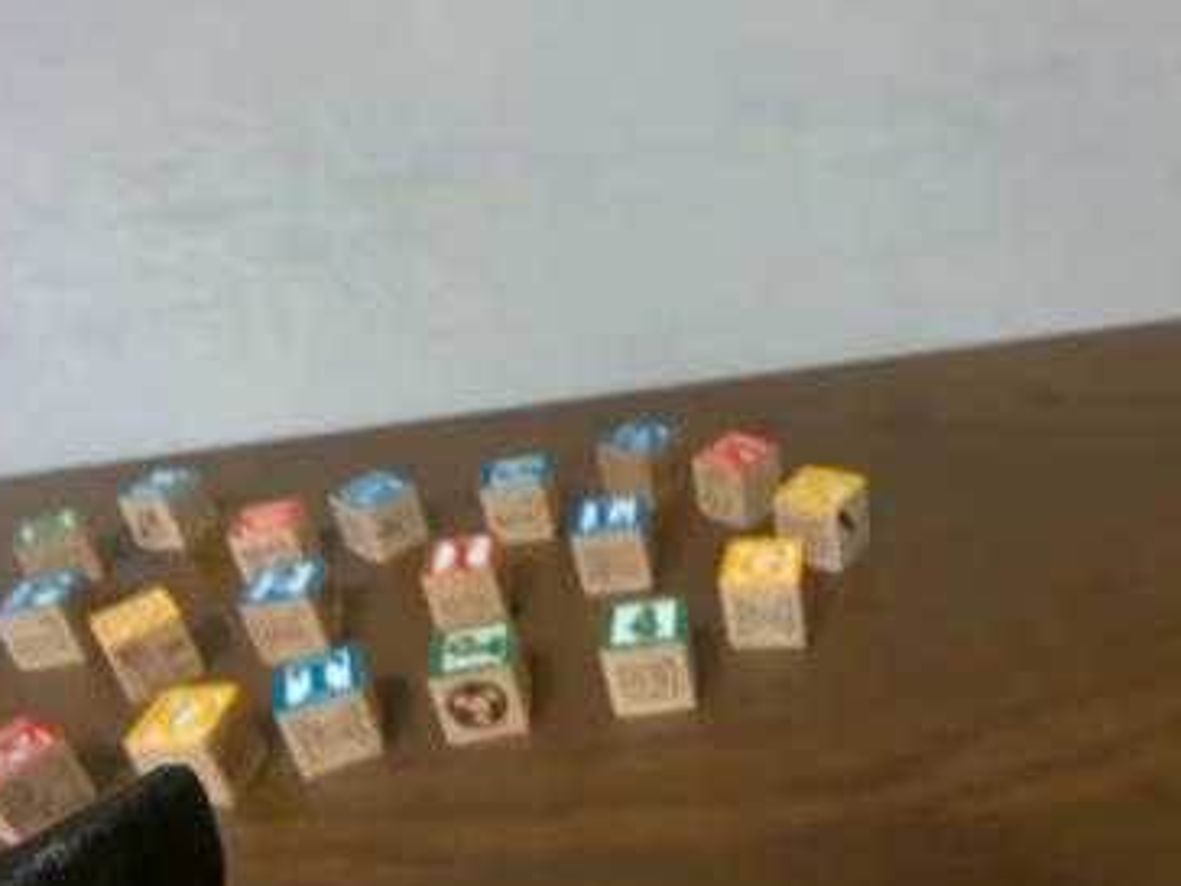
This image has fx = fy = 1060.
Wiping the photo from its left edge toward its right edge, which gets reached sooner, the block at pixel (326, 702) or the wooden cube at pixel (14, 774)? The wooden cube
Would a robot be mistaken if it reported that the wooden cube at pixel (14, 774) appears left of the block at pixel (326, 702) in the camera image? No
